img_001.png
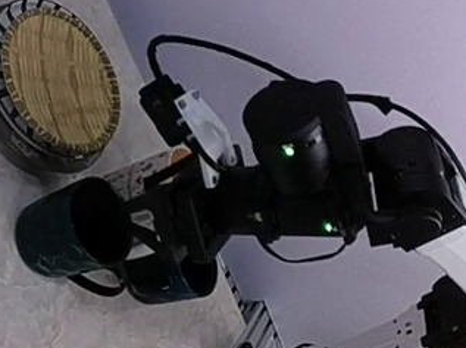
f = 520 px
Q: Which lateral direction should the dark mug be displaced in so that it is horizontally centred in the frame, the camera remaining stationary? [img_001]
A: Right.
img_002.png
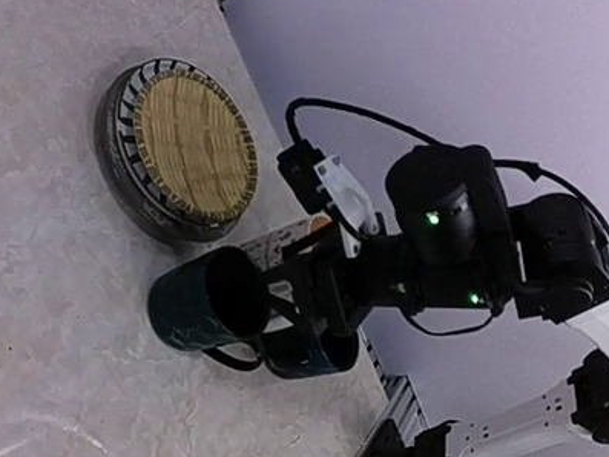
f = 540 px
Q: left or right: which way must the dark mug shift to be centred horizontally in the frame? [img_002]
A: Right.
